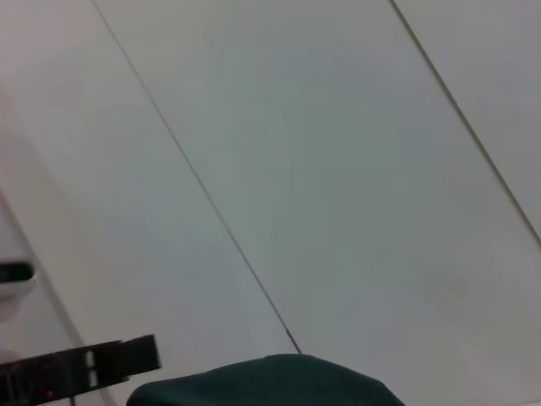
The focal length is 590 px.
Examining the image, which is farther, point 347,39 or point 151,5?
point 151,5

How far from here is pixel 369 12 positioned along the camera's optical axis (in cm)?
50.8

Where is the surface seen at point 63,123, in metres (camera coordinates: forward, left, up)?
(0.968, 0.337, 0.129)

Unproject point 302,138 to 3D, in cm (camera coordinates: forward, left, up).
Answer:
(61.3, -3.3, 6.8)

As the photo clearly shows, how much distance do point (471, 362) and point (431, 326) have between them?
1.94 inches

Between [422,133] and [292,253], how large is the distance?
237mm

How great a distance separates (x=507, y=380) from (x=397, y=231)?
0.169 metres

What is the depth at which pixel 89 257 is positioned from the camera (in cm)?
109.6

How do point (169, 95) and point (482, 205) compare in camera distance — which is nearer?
point (482, 205)

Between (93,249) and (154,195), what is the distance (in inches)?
11.11

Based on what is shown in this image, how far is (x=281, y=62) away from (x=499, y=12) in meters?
0.224

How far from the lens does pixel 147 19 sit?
71.7 centimetres

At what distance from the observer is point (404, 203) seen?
554mm

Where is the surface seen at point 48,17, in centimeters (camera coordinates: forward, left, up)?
(87.5, 32.3, 27.0)

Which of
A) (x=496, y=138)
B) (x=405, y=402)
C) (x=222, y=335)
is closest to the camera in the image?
(x=496, y=138)

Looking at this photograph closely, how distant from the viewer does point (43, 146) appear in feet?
3.478

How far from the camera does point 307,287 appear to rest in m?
0.690

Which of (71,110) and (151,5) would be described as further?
(71,110)

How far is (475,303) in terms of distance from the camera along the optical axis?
0.538 m

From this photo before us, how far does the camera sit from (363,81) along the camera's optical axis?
1.764 ft

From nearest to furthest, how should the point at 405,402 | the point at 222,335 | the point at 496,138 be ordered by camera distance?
the point at 496,138 < the point at 405,402 < the point at 222,335

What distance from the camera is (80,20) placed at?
2.686 ft

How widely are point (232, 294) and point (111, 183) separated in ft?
0.923
